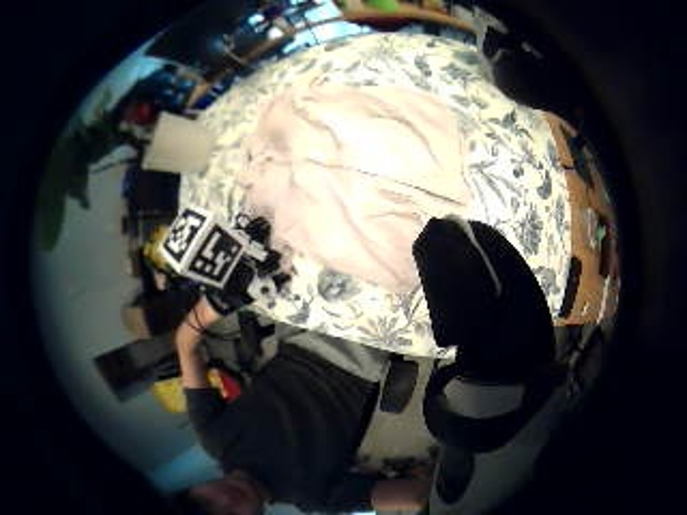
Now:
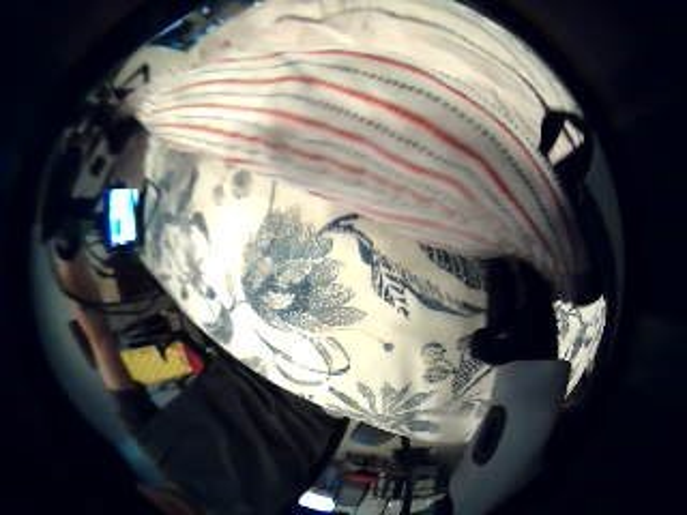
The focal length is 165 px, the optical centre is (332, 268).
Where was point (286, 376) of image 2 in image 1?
[337, 327]
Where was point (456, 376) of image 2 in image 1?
[404, 305]
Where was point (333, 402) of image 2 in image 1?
[360, 333]
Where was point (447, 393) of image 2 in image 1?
[403, 316]
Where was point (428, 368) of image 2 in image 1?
[390, 305]
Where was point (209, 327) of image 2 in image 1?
[292, 317]
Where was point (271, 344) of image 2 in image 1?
[331, 312]
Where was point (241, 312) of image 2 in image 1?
[316, 302]
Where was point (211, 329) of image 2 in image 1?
[293, 318]
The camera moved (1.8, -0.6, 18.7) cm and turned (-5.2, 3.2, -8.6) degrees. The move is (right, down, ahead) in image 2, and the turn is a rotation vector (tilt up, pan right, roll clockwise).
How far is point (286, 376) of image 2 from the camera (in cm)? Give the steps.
Same point in image 1: (337, 327)
Lens distortion: too large to triangulate
Estimated depth ~ 11.4 cm
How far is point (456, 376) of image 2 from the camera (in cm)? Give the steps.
Same point in image 1: (404, 305)
Lens distortion: too large to triangulate
Estimated depth ~ 7.0 cm
